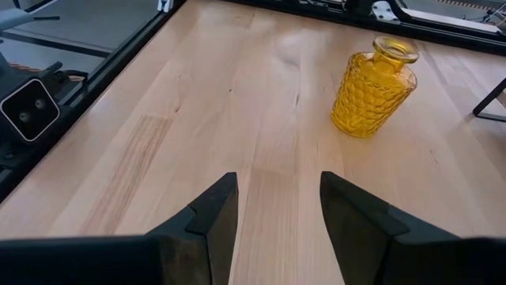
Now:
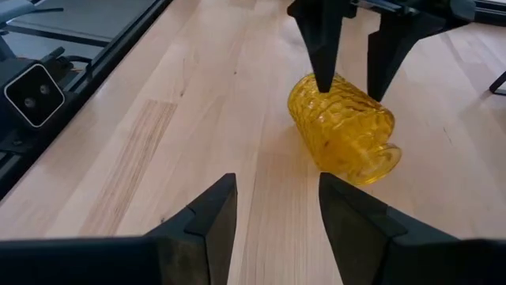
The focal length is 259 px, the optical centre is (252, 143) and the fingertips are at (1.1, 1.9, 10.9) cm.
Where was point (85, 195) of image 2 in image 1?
[77, 211]
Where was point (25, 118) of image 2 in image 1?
[19, 132]
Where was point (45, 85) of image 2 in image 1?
[41, 99]
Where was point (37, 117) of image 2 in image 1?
[31, 131]
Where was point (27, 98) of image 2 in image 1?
[22, 112]
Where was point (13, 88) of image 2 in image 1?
[9, 102]
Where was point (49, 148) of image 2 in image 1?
[41, 162]
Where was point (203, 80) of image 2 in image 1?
[198, 97]
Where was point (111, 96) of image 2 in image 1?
[106, 111]
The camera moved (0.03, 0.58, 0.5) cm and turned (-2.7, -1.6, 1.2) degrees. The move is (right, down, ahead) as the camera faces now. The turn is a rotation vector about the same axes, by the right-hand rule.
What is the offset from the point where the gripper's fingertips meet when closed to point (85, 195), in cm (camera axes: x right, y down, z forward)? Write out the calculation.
Same point in image 1: (77, 211)
Lens distortion: small
Without the rotation = (77, 211) rotated by (2.7, 1.6, -1.2) degrees = (91, 200)
Disparity in x = 91 − 85 = 6 px, too small to triangulate
Depth ≈ 20.2 cm
Right of the camera ≈ -13.2 cm
Down from the camera ≈ 4.1 cm
From the fingertips = (right, down, depth) − fingertips = (-13.2, 4.1, 20.2) − (1.1, 1.9, 10.9) = (-14.3, 2.2, 9.3) cm
If I closed now, would that point be between the fingertips? no
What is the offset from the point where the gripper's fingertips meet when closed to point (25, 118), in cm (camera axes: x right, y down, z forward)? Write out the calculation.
Same point in image 1: (19, 132)
Lens distortion: small
Without the rotation = (19, 132) rotated by (2.7, 1.6, -1.2) degrees = (31, 125)
Disparity in y = 125 − 118 = 7 px, too small to triangulate
Depth ≈ 21.1 cm
Right of the camera ≈ -18.7 cm
Down from the camera ≈ -2.1 cm
From the fingertips = (right, down, depth) − fingertips = (-18.7, -2.1, 21.1) − (1.1, 1.9, 10.9) = (-19.8, -4.0, 10.2) cm
If I closed now, would that point be between the fingertips? no
